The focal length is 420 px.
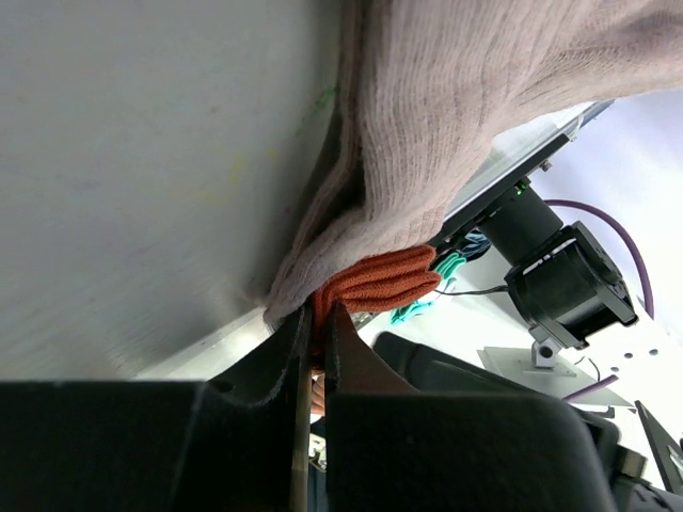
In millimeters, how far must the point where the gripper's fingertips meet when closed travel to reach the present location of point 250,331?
33

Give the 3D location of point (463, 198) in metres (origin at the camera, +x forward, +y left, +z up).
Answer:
(0.331, -0.098, 0.047)

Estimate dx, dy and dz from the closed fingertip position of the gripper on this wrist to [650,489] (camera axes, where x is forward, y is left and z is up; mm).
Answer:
(52, -157, -94)

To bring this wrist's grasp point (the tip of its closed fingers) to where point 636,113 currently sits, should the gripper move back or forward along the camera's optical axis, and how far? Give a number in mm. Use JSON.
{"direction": "forward", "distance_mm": 392}

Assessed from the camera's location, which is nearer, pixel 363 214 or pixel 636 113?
pixel 363 214

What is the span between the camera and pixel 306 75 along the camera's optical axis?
0.160ft

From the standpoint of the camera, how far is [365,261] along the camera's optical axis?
14.9 centimetres

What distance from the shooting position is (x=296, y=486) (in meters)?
0.077

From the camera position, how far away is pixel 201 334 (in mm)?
116

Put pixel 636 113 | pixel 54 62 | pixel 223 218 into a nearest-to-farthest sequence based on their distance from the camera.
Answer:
pixel 54 62 → pixel 223 218 → pixel 636 113

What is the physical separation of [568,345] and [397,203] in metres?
0.369

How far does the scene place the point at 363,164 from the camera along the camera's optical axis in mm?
78

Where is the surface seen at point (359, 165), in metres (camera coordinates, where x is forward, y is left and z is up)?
(0.078, -0.004, 0.017)

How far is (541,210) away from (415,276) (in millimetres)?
285

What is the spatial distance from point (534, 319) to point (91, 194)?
406mm

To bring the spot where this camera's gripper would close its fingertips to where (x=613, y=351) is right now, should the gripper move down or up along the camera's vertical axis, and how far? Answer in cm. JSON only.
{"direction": "down", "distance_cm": 6.7}

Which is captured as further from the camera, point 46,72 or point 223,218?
point 223,218

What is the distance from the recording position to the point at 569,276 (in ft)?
1.182

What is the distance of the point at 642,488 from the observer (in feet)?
0.645

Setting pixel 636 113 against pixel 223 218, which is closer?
pixel 223 218

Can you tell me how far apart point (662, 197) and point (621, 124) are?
11.7 cm

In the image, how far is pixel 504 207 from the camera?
38.9 cm

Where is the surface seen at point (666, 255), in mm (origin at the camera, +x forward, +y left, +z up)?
(607, -480, 5)

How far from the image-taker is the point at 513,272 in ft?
1.337

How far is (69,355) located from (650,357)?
0.444 m

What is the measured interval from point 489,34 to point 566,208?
0.719m

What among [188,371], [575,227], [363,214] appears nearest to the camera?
[363,214]
